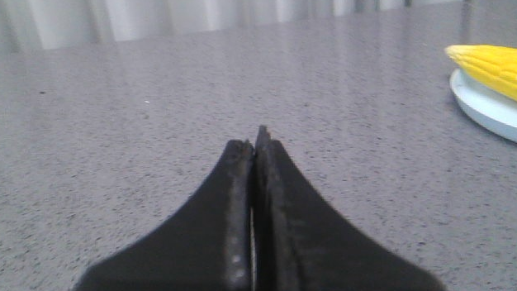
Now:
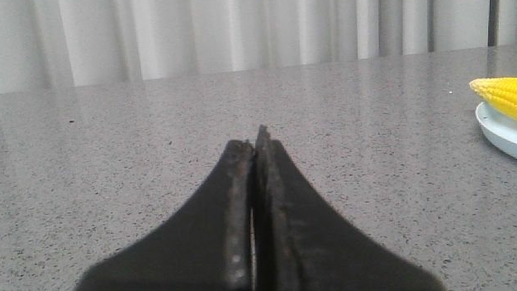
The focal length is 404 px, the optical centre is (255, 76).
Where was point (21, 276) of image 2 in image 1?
[1, 270]
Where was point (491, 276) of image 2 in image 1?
[464, 259]
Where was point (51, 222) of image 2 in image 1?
[29, 210]
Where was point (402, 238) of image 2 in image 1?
[379, 220]
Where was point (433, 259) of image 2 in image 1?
[409, 241]
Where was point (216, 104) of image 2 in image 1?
[193, 70]
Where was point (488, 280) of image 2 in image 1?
[461, 263]
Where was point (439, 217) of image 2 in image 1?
[415, 195]
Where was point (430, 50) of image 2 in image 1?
[406, 5]
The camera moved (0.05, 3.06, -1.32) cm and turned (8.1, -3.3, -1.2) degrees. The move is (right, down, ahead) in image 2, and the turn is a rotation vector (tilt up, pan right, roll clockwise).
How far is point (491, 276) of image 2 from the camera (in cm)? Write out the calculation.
Match in image 1: (464, 259)
Lens distortion: small
Corrected for the turn = (464, 259) rotated by (-8.1, 3.3, 1.2) degrees = (508, 346)
Disparity in y = 346 - 276 = 70 px
Pixels from centre = 346 - 76 = 270 px
Depth = (focal length * move down - pixels from centre * move ahead) / disparity = (404 * 3.06 - 270 * (-1.32)) / 70 = (1236.24 - (-356.4)) / 70 = 1592.64 / 70 = 22.8 cm
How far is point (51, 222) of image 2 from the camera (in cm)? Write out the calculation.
Match in image 1: (29, 210)
Lens distortion: small
Corrected for the turn = (29, 210) rotated by (-8.1, 3.3, 1.2) degrees = (43, 267)
Disparity in y = 267 - 222 = 45 px
Pixels from centre = 267 - 76 = 191 px
Depth = (focal length * move down - pixels from centre * move ahead) / disparity = (404 * 3.06 - 191 * (-1.32)) / 45 = (1236.24 - (-252.12)) / 45 = 1488.36 / 45 = 33.1 cm
